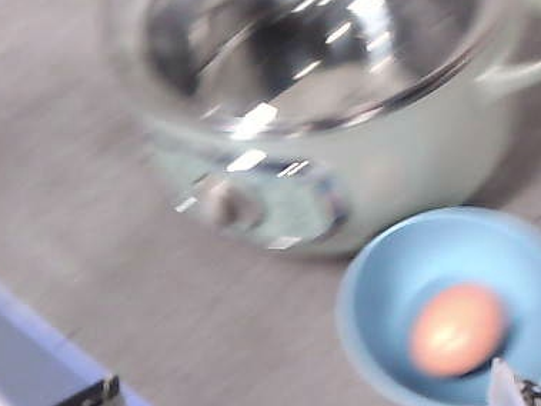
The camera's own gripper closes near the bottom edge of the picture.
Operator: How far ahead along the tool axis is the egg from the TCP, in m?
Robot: 0.198 metres.
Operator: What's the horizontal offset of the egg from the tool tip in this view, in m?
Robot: 0.079 metres to the right.
